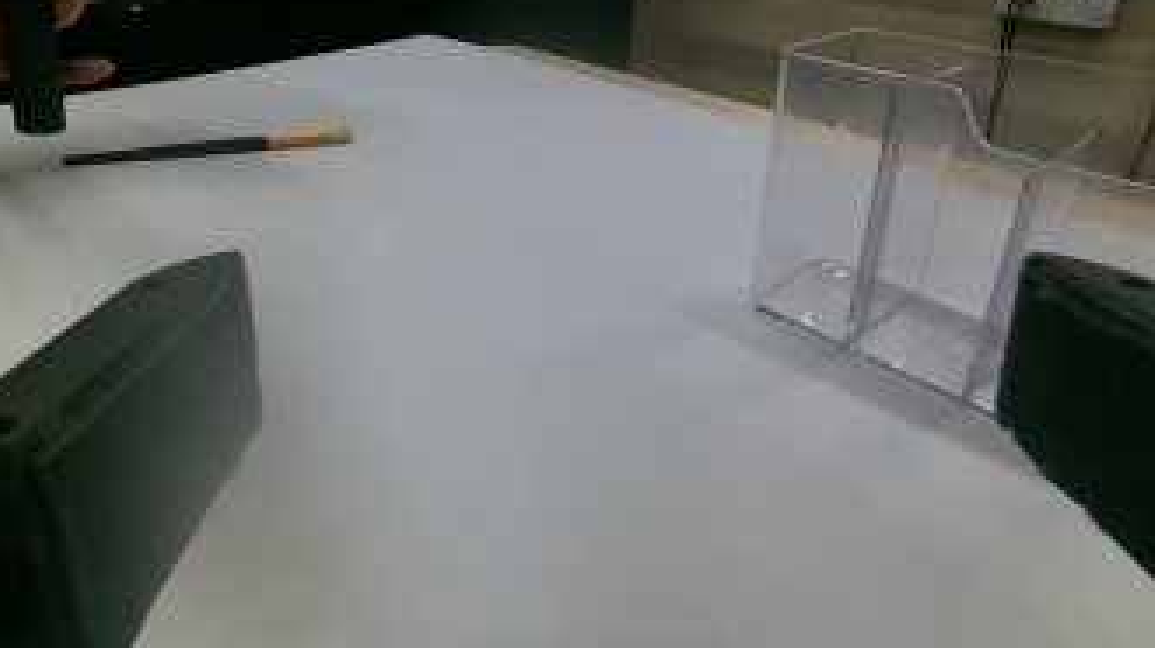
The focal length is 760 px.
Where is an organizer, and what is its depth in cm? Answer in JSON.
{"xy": [967, 155], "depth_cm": 21.8}
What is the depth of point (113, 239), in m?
0.342
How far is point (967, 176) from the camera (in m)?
0.220
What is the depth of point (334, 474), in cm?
21.3
